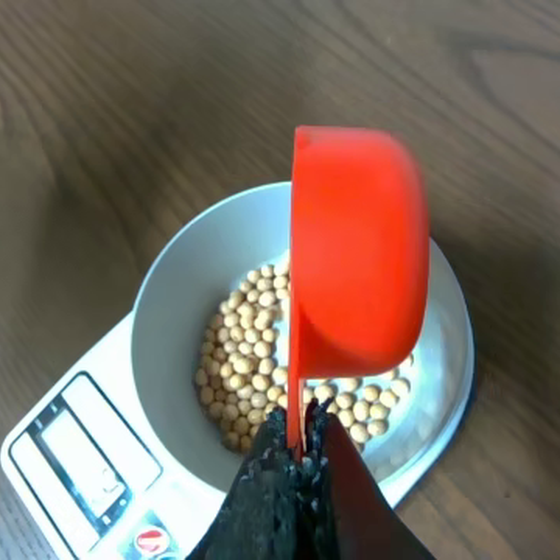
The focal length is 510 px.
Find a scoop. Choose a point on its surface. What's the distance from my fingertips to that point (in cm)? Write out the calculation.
Where the fingertips would meet: at (285, 462), depth ≈ 9.5 cm
Scoop: at (358, 196), depth ≈ 10.2 cm
Forward = object depth − fingertip depth = 10.2 − 9.5 = 0.7 cm
Right of the fingertips ≈ 1.5 cm
Down from the fingertips ≈ -5.1 cm
Distance = √(forward² + right² + down²) = √(0.7² + 1.5² + (-5.1)²) = 5.4 cm
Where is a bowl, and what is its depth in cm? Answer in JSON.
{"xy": [234, 240], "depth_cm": 21.4}
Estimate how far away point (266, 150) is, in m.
0.32
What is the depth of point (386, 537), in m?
0.06
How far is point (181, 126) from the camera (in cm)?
33.3
